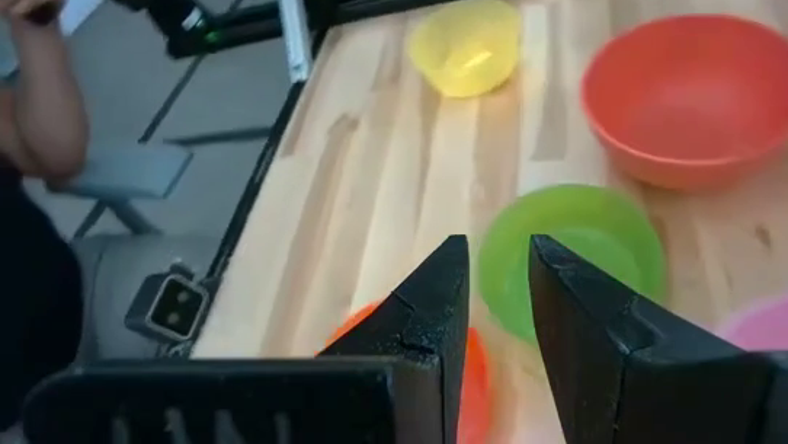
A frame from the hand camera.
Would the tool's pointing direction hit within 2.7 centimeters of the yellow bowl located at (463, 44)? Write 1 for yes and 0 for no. 1
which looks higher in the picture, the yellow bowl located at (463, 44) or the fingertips The yellow bowl located at (463, 44).
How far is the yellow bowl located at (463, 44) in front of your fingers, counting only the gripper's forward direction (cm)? 44.6 centimeters.
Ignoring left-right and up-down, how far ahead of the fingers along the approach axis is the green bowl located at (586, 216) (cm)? 22.7 centimeters.
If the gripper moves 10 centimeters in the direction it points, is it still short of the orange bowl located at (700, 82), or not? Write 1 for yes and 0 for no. 1
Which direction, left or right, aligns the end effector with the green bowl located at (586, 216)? Right.
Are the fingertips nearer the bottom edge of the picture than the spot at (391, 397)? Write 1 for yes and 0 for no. 0.
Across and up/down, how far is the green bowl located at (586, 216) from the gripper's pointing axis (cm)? Right 8.2 centimeters, down 9.4 centimeters.
